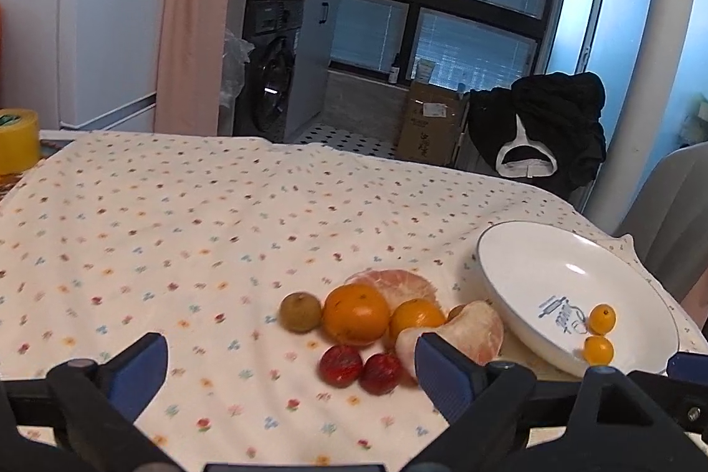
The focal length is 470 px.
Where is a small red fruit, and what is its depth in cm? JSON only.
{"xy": [341, 363], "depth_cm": 26.3}
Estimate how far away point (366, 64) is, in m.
2.78
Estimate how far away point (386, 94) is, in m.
2.69
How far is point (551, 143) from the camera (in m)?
1.12
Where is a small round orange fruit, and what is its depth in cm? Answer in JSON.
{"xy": [354, 312], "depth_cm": 28.2}
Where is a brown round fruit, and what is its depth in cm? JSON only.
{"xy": [299, 312], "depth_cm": 29.4}
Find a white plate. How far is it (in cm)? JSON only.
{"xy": [545, 275], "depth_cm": 39.1}
